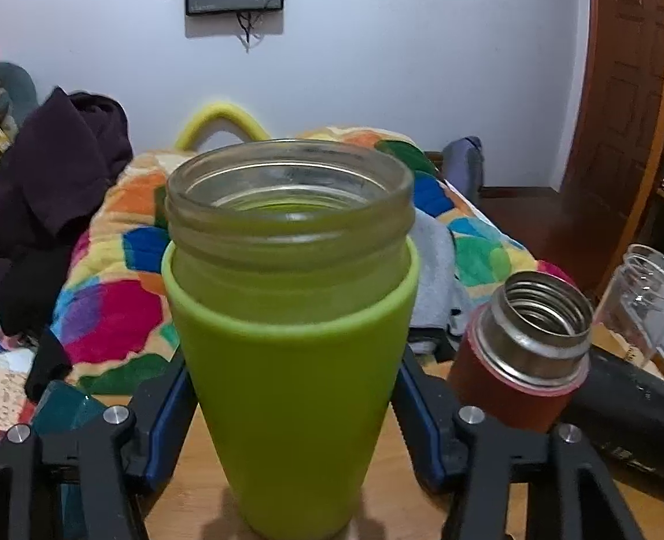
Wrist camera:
**At which pixel can you see a wooden table, and how far away, in mm?**
(517,511), 157 mm

**Of the spot at (399,374) and the spot at (135,269), which has the smaller depth?**
the spot at (399,374)

**Distance, the spot at (413,20) to the spot at (268,107)?**
about 828 mm

